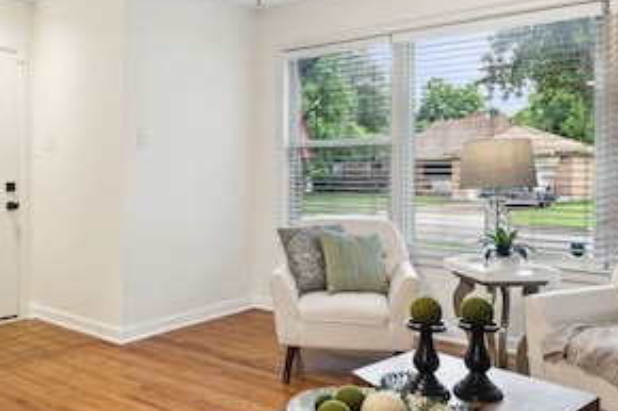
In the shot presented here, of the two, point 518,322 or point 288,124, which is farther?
point 288,124

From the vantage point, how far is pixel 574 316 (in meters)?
3.16

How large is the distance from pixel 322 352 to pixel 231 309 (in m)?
1.19

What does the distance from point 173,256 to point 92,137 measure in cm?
103

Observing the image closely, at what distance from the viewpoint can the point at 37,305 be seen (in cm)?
489

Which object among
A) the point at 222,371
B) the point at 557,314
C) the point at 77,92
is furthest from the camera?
the point at 77,92

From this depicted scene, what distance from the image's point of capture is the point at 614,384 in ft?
9.17

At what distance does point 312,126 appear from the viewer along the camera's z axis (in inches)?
205

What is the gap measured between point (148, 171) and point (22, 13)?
1.64 metres

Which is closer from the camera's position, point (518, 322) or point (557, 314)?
point (557, 314)

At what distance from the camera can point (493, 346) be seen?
4048 mm

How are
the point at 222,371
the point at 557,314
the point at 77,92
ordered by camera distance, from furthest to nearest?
the point at 77,92, the point at 222,371, the point at 557,314

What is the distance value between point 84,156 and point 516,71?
2924 mm

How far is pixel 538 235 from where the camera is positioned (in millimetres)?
4257

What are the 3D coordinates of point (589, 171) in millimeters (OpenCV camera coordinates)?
(1613, -211, 4108)

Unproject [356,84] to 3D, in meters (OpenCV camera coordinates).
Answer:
(0.33, -0.92, 4.97)

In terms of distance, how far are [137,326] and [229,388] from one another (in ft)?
3.93

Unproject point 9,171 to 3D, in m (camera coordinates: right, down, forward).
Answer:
(-2.28, -0.26, 4.71)

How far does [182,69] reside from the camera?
466 cm

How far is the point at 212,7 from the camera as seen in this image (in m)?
4.90

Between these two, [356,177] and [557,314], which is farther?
[356,177]

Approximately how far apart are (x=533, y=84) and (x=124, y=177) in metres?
2.66

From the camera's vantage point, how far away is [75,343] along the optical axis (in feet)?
13.9
